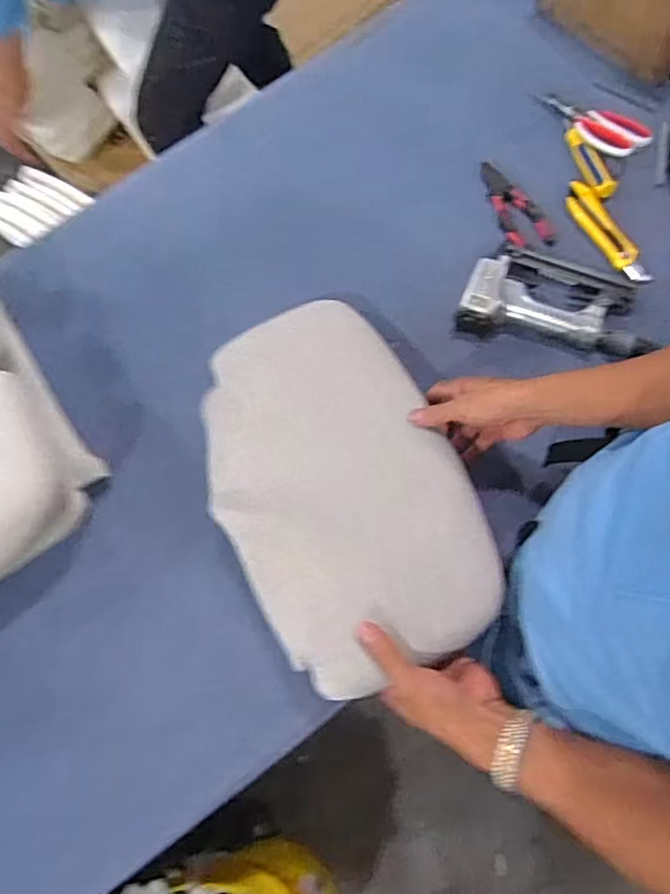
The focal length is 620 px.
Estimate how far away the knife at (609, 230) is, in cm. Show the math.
Edges: (569, 184), (647, 283)
Physical size across the line of sight: about 16.3 cm
Size in pixels = sqrt((647 - 569)^2 + (283 - 184)^2) = 126 px
Depth = focal length * physical size / size in pixels = 620 * 16.3 / 126 = 80.2 cm
